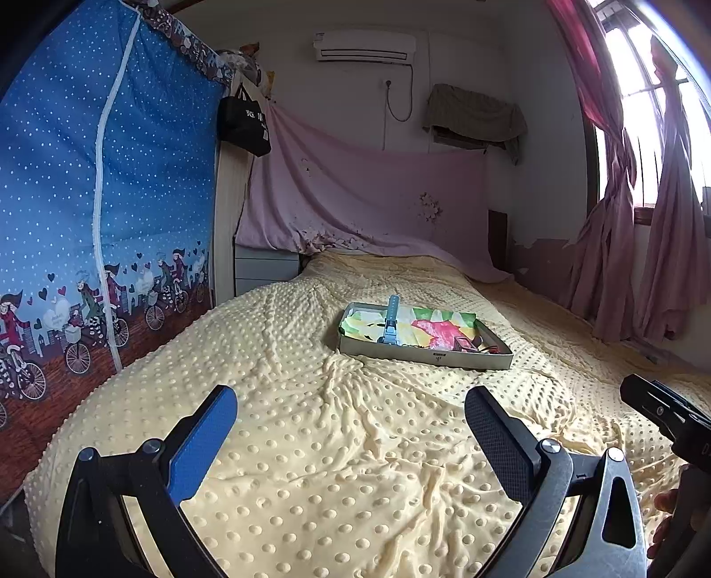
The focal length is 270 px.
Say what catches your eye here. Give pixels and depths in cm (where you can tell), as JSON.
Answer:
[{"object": "black bag", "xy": [245, 120], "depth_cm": 106.1}, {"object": "light blue watch", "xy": [391, 327], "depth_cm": 48.7}, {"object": "blue fabric wardrobe", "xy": [102, 200]}, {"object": "shallow grey tray", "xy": [425, 357], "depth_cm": 47.0}, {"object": "pink sheet", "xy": [369, 200], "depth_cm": 176.7}, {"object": "yellow bedspread", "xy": [311, 445], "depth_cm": 26.7}]

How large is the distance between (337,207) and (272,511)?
5.583ft

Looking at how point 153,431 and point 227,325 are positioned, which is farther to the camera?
point 227,325

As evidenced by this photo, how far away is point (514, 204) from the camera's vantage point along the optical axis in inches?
67.16

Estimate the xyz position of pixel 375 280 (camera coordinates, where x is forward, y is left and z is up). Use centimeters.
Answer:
(117.6, -10.6, 12.8)

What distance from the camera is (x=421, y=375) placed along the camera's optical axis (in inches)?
16.64

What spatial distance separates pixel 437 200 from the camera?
1.770 m

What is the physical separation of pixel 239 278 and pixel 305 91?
155.1cm

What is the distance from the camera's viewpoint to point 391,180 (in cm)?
175.9

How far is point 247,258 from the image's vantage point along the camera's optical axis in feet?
5.067

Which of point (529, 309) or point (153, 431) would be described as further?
point (529, 309)

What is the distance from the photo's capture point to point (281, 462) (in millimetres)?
237

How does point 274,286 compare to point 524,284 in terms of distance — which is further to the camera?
point 524,284

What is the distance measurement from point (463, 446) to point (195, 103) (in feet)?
4.674

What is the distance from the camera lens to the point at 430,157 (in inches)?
68.06

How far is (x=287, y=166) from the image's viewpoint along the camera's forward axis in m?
1.643

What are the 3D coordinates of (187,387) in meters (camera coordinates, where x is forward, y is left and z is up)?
(0.300, 0.212, -0.100)

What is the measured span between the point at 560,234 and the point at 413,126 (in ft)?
4.201
